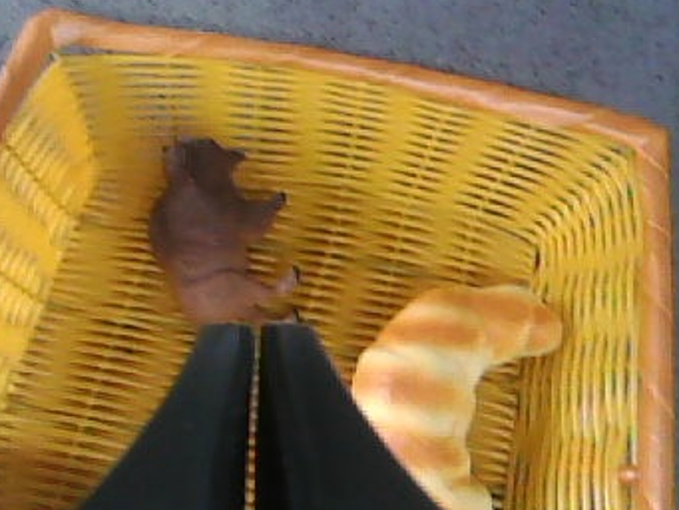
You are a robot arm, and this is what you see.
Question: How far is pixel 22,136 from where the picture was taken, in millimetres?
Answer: 404 mm

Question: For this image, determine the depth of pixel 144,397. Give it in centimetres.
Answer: 41.7 cm

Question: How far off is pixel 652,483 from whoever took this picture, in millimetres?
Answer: 373 mm

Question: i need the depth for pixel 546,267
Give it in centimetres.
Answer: 45.0 cm

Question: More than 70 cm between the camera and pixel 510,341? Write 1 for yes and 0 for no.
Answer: 0

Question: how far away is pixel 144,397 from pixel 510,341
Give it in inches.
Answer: 6.1 in

